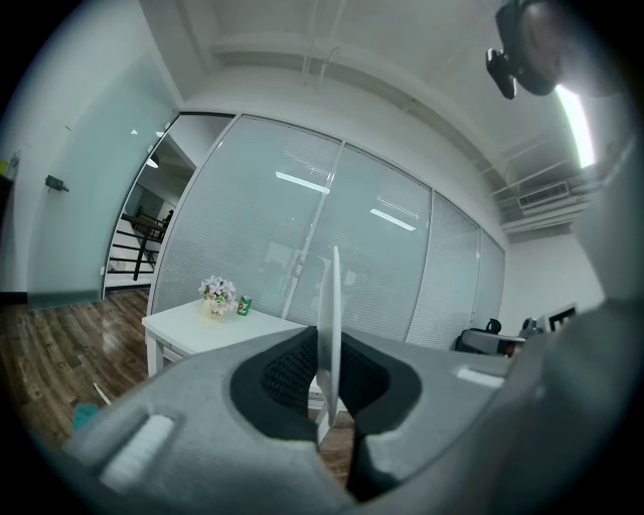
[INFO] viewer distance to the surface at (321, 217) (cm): 117.4
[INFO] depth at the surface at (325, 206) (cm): 118.8
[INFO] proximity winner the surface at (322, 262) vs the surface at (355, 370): surface at (355, 370)
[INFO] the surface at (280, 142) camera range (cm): 117.1
